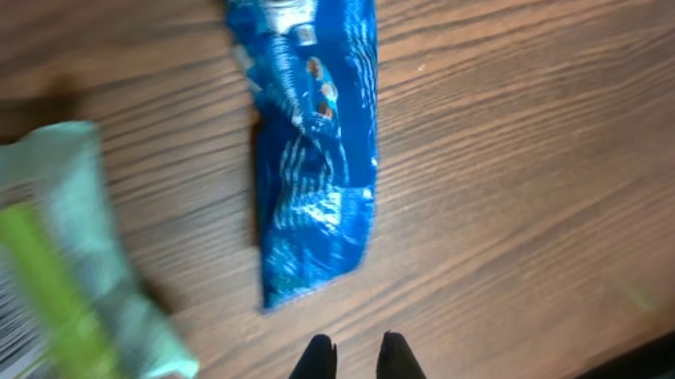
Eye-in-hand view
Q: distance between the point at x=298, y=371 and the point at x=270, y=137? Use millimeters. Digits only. 109
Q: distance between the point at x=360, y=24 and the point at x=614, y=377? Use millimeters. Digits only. 395
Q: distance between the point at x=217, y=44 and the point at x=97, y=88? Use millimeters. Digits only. 46
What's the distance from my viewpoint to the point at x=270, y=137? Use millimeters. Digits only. 169
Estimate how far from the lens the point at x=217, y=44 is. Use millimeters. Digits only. 163
